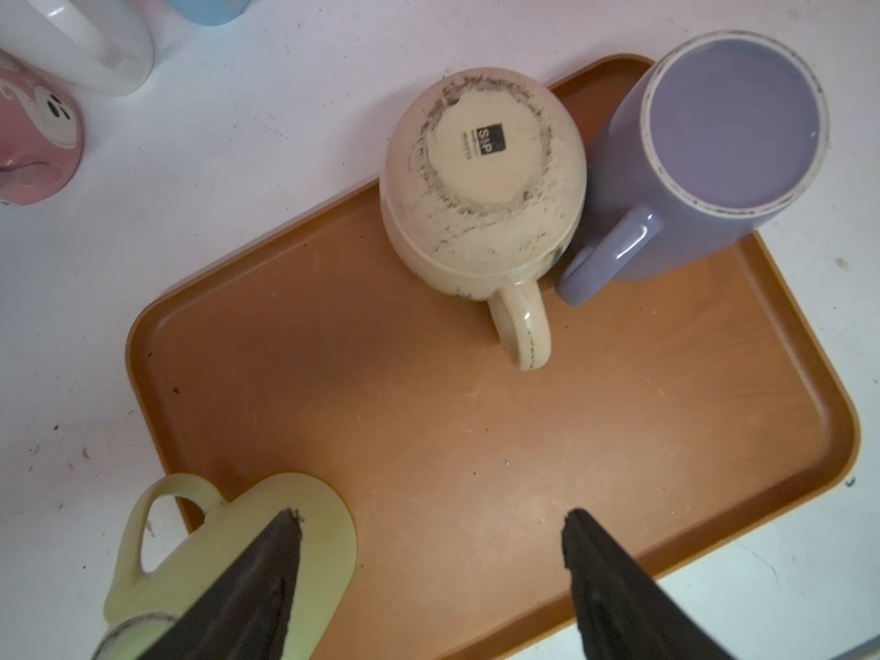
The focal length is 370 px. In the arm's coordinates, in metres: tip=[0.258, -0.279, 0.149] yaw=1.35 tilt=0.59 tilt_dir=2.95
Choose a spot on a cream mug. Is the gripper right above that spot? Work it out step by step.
Cream mug: at (483, 171)
Going straight down, the gripper lands at: (436, 439)
Offset right in the image ≈ 0.022 m
Offset up in the image ≈ 0.114 m
Image right, in the arm's axes = (cos(yaw), sin(yaw)) = (cos(1.35), sin(1.35)) = (0.219, 0.976)
Image up, in the arm's axes = (-sin(yaw), cos(yaw)) = (-0.976, 0.219)
Move = offset right × image right + offset up × image up = 0.022 × (0.219, 0.976) + 0.114 × (-0.976, 0.219) = (-0.106, 0.046) m
Target = tip + move = (0.258, -0.279) + (-0.106, 0.046) = (0.152, -0.233) m
Distance to move = √((-0.106)² + 0.046²) = 0.116 m
Lined up (within 0.02 m)? 0.116 ≥ 0.02, so no
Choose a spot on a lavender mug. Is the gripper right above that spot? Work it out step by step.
Lavender mug: at (729, 126)
Going straight down, the gripper lands at: (436, 439)
Offset right in the image ≈ 0.121 m
Offset up in the image ≈ 0.130 m
Image right, in the arm's axes = (cos(yaw), sin(yaw)) = (cos(1.35), sin(1.35)) = (0.219, 0.976)
Image up, in the arm's axes = (-sin(yaw), cos(yaw)) = (-0.976, 0.219)
Move = offset right × image right + offset up × image up = 0.121 × (0.219, 0.976) + 0.130 × (-0.976, 0.219) = (-0.100, 0.147) m
Target = tip + move = (0.258, -0.279) + (-0.100, 0.147) = (0.158, -0.132) m
Distance to move = √((-0.100)² + 0.147²) = 0.178 m
Lined up (within 0.02 m)? 0.178 ≥ 0.02, so no
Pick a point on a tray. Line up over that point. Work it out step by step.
Tray: at (472, 434)
Going straight down, the gripper lands at: (436, 439)
Offset right in the image ≈ 0.022 m
Offset up in the image ≈ 0.003 m
Image right, in the arm's axes = (cos(yaw), sin(yaw)) = (cos(1.35), sin(1.35)) = (0.219, 0.976)
Image up, in the arm's axes = (-sin(yaw), cos(yaw)) = (-0.976, 0.219)
Move = offset right × image right + offset up × image up = 0.022 × (0.219, 0.976) + 0.003 × (-0.976, 0.219) = (0.002, 0.022) m
Target = tip + move = (0.258, -0.279) + (0.002, 0.022) = (0.260, -0.257) m
Distance to move = √(0.002² + 0.022²) = 0.022 m
Lined up already (within 0.02 m)? 0.022 ≥ 0.02, so no
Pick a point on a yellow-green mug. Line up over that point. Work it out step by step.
Yellow-green mug: at (209, 542)
Going straight down, the gripper lands at: (436, 439)
Offset right in the image ≈ -0.100 m
Offset up in the image ≈ -0.031 m
Image right, in the arm's axes = (cos(yaw), sin(yaw)) = (cos(1.35), sin(1.35)) = (0.219, 0.976)
Image up, in the arm's axes = (-sin(yaw), cos(yaw)) = (-0.976, 0.219)
Move = offset right × image right + offset up × image up = -0.100 × (0.219, 0.976) + (-0.031) × (-0.976, 0.219) = (0.008, -0.104) m
Target = tip + move = (0.258, -0.279) + (0.008, -0.104) = (0.266, -0.383) m
Distance to move = √(0.008² + (-0.104)²) = 0.104 m
Lined up already (within 0.02 m)? 0.104 ≥ 0.02, so no
